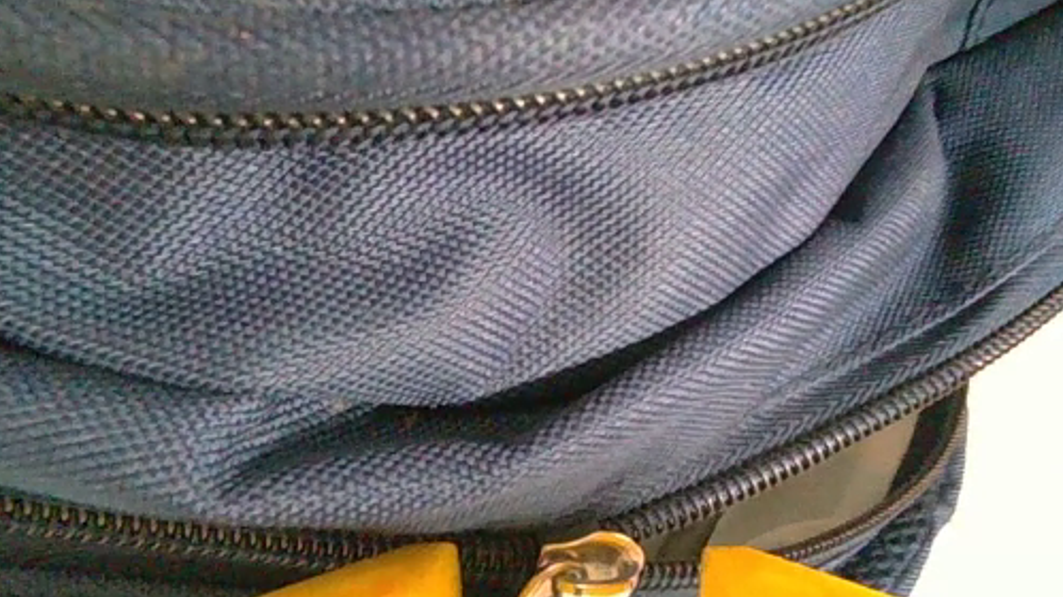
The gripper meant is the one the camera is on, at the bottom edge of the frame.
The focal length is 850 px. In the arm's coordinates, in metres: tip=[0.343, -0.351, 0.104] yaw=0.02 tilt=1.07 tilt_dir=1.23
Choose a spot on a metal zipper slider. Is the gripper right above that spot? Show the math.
Metal zipper slider: at (591, 572)
Spot straight below the gripper: (550, 592)
Offset right in the picture ~ 0.004 m
Offset up in the picture ~ 0.003 m
Picture right, in the arm's axes = (cos(yaw), sin(yaw)) = (cos(0.02), sin(0.02)) = (1.000, 0.020)
Picture up, in the arm's axes = (-sin(yaw), cos(yaw)) = (-0.020, 1.000)
Move = offset right * picture right + offset up * picture up = 0.004 * (1.000, 0.020) + 0.003 * (-0.020, 1.000) = (0.004, 0.003) m
Target = tip + move = (0.343, -0.351) + (0.004, 0.003) = (0.347, -0.348) m
Length of the move = sqrt(0.004**2 + 0.003**2) = 0.005 m
Lined up (within 0.02 m)? 0.005 < 0.02, so yes
